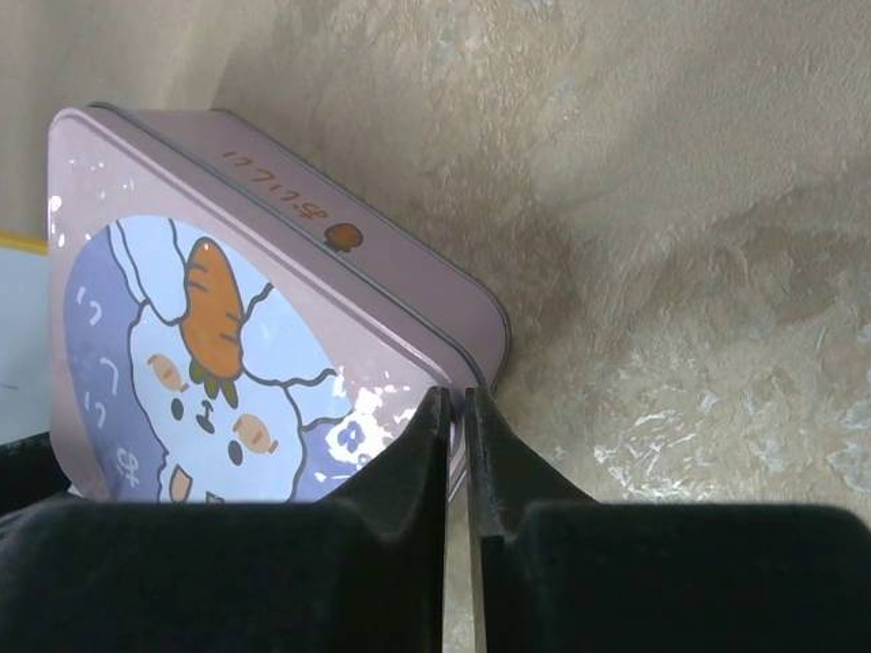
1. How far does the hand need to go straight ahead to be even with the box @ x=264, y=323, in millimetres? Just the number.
32
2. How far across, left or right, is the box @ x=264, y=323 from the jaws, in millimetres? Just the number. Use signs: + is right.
-58
